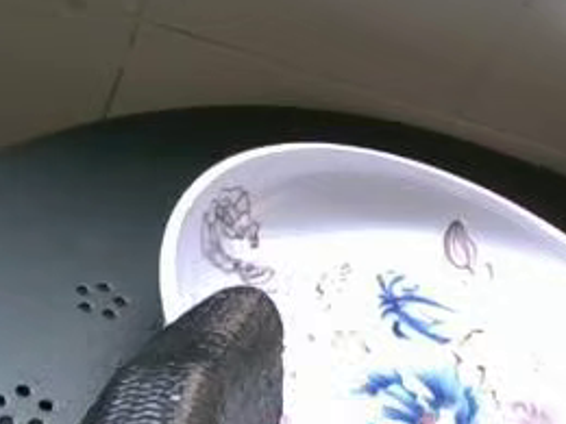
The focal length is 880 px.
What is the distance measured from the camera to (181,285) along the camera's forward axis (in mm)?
264

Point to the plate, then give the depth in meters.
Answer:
[445, 416], 0.287 meters

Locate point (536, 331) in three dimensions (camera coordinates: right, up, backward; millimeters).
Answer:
(103, -49, -348)

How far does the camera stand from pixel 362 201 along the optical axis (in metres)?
0.360

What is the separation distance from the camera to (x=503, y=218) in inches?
14.87

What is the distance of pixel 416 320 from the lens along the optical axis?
0.327m

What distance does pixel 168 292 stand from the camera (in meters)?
0.249

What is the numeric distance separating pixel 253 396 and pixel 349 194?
10.72 inches

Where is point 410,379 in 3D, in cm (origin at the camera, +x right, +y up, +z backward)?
(4.3, -5.7, -29.7)

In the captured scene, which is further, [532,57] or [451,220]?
[532,57]

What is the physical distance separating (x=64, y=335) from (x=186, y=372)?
202 millimetres

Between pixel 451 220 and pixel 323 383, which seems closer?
pixel 323 383

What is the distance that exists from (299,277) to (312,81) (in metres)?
0.204

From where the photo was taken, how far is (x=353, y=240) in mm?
351

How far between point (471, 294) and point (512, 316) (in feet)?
0.063

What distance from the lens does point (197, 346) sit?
0.267ft

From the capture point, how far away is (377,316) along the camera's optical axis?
319 millimetres
